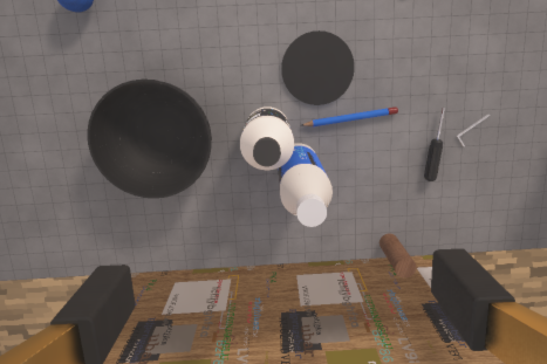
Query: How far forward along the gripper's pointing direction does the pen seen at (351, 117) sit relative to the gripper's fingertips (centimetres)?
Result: 38.1 centimetres
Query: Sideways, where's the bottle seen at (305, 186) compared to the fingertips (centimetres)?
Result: right 3.0 centimetres
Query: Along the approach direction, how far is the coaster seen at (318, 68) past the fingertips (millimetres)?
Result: 386 millimetres
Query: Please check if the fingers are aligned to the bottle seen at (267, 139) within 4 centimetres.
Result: yes
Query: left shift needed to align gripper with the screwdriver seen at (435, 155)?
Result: no
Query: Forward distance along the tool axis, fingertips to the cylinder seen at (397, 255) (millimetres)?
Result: 333 millimetres
